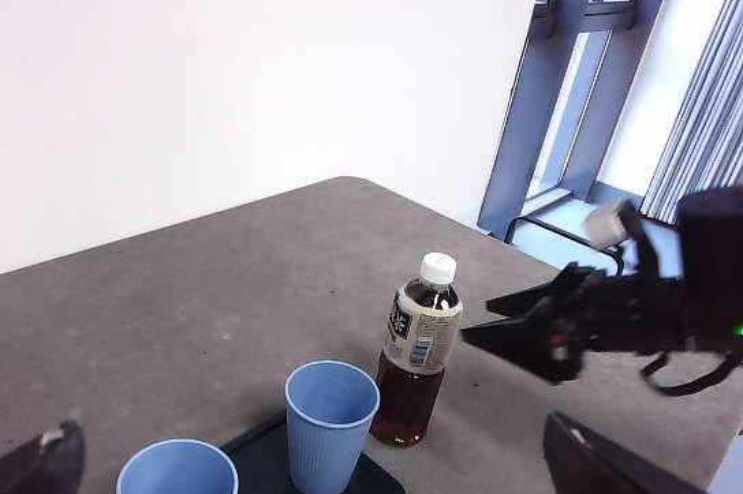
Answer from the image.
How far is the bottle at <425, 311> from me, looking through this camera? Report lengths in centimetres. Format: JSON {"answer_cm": 55.2}
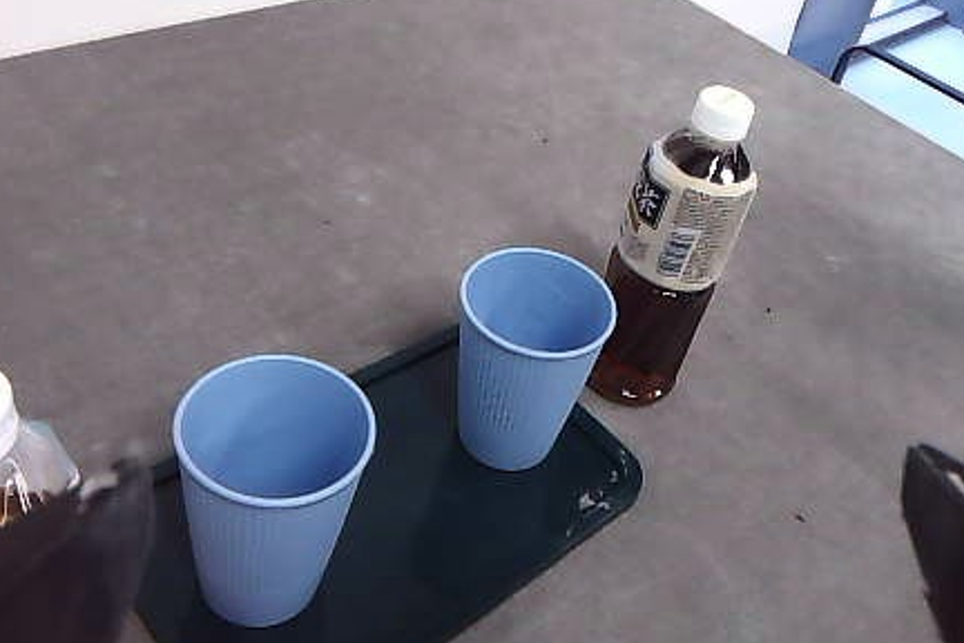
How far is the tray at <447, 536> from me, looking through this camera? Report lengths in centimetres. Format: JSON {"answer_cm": 53.7}
